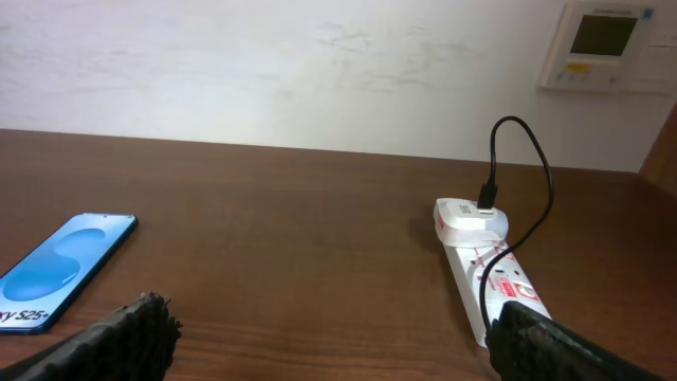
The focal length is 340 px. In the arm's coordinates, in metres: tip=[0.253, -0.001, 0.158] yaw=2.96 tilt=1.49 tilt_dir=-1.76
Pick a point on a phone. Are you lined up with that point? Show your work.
Phone: pixel (43, 284)
Where the gripper would land if lowered vertically: below the image
Error right in the image: about -0.251 m
Error up in the image: about 0.154 m
Image right, in the arm's axes = (cos(yaw), sin(yaw)) = (cos(2.96), sin(2.96)) = (-0.984, 0.181)
Image up, in the arm's axes = (-sin(yaw), cos(yaw)) = (-0.181, -0.984)
Move = error right * image right + error up * image up = -0.251 * (-0.984, 0.181) + 0.154 * (-0.181, -0.984) = (0.219, -0.197) m
Goal = tip + move = (0.253, -0.001) + (0.219, -0.197) = (0.472, -0.198) m
Distance to move = sqrt(0.219^2 + (-0.197)^2) = 0.295 m
Lined up (within 0.02 m)? 0.295 >= 0.02, so no
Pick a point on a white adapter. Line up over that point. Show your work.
White adapter: pixel (471, 231)
Where the gripper would land if lowered vertically: below the image
Error right in the image: about 0.143 m
Error up in the image: about 0.218 m
Image right, in the arm's axes = (cos(yaw), sin(yaw)) = (cos(2.96), sin(2.96)) = (-0.984, 0.181)
Image up, in the arm's axes = (-sin(yaw), cos(yaw)) = (-0.181, -0.984)
Move = error right * image right + error up * image up = 0.143 * (-0.984, 0.181) + 0.218 * (-0.181, -0.984) = (-0.180, -0.189) m
Goal = tip + move = (0.253, -0.001) + (-0.180, -0.189) = (0.073, -0.190) m
Distance to move = sqrt((-0.180)^2 + (-0.189)^2) = 0.261 m
Lined up before the move (within 0.02 m)? 0.261 >= 0.02, so no
